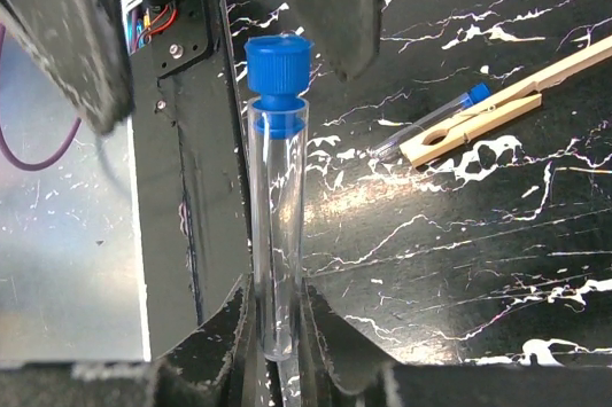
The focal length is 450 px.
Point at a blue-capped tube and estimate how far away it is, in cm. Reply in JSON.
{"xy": [277, 59], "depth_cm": 8.3}
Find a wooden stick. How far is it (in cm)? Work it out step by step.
Pixel: (466, 125)
Opposite edges: (521, 80), (535, 107)
Size in the image = sqrt((535 - 521)**2 + (107 - 80)**2) = 30 px
Real size ~ 2.0 cm
Depth = focal length * real size / size in the image = 450 * 2.0 / 30 = 30.0 cm
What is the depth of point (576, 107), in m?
0.275
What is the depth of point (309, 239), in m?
0.350
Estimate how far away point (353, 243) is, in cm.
33.2
